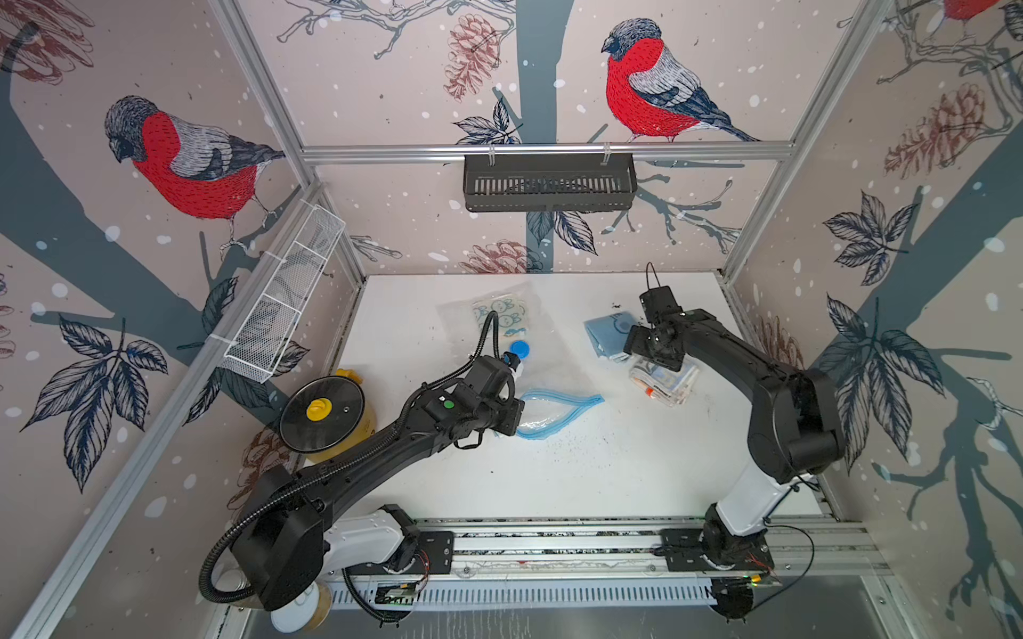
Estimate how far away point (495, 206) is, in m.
0.923
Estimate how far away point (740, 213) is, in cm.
109.8
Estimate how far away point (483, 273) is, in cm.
127.2
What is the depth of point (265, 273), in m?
0.762
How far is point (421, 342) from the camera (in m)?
1.067
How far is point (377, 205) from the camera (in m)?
1.086
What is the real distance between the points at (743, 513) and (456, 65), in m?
0.996
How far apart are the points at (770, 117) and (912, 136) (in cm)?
31.4
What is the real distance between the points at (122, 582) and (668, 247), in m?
1.402
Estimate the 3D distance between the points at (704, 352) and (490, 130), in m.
0.697
